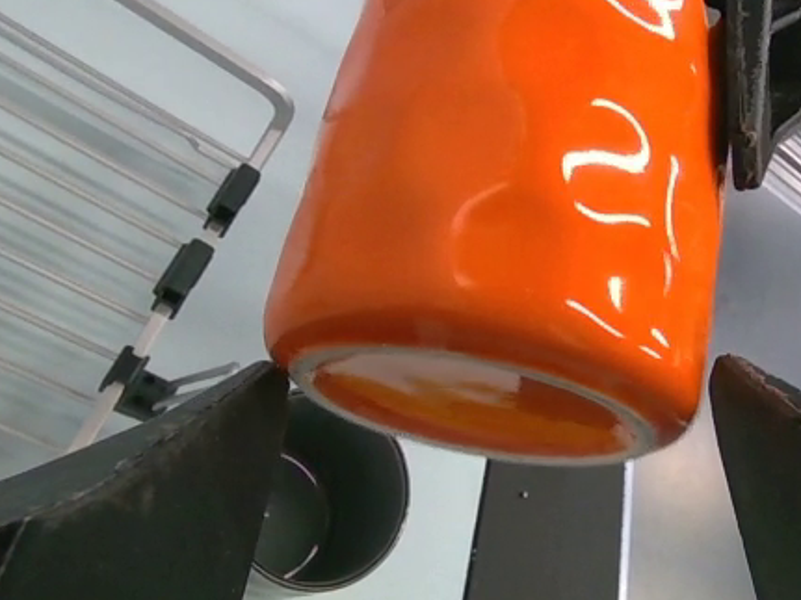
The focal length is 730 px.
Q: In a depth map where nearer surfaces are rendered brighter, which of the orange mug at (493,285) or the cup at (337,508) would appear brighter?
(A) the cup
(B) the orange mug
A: B
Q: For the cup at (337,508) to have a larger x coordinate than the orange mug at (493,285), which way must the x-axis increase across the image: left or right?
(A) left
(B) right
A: A
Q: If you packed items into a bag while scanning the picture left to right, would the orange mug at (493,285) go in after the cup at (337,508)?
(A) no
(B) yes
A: B
